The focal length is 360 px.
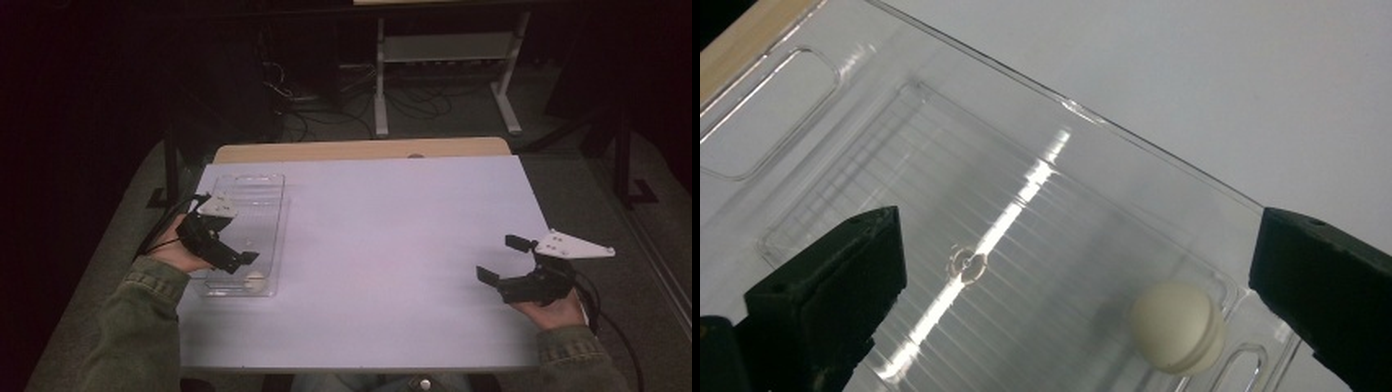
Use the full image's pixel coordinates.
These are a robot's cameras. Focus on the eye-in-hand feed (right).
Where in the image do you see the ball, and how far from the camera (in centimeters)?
(1176, 326), 15.3 centimeters

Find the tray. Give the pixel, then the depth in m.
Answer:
[1043, 188], 0.220 m

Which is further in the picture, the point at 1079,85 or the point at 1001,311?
the point at 1079,85

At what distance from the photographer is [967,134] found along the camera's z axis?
9.43 inches

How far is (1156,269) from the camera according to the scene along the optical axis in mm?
196

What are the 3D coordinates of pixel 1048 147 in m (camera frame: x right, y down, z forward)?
(0.001, -0.031, 0.229)

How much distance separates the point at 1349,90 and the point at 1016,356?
0.25 m

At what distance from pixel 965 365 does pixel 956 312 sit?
2.8cm

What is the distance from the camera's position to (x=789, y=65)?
0.28m

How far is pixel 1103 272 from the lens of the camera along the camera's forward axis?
19.9 cm

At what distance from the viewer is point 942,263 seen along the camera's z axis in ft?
0.70

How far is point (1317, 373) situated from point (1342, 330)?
142 mm

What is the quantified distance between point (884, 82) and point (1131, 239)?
0.695 ft

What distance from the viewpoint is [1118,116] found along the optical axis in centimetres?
23.0

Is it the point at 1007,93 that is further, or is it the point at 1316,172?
the point at 1007,93

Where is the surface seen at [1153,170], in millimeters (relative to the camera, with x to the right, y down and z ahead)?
(65, -16, 215)

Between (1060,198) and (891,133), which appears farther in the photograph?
(891,133)

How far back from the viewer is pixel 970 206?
0.22m

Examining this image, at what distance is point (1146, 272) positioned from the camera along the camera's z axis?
196 millimetres
